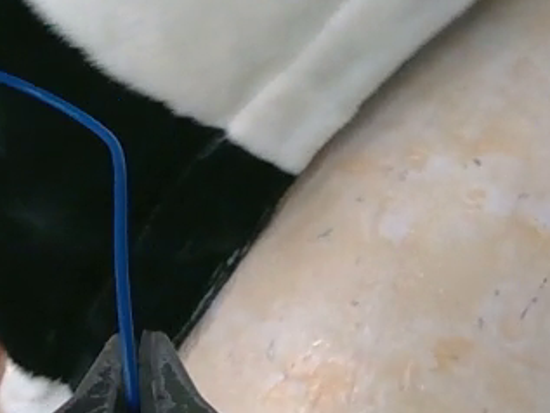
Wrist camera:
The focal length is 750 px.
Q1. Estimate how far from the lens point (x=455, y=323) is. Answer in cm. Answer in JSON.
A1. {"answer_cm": 27.6}

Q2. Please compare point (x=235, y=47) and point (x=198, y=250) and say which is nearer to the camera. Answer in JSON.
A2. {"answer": "point (x=235, y=47)"}

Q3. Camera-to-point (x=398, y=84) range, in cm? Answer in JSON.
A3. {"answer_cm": 32.5}

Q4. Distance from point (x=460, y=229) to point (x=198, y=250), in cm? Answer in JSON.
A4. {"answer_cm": 10.6}

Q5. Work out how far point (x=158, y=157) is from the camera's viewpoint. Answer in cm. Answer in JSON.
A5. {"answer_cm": 28.9}

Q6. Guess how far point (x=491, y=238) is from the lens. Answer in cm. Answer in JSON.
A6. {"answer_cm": 28.1}

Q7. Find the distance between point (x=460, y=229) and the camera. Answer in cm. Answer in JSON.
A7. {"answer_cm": 28.8}

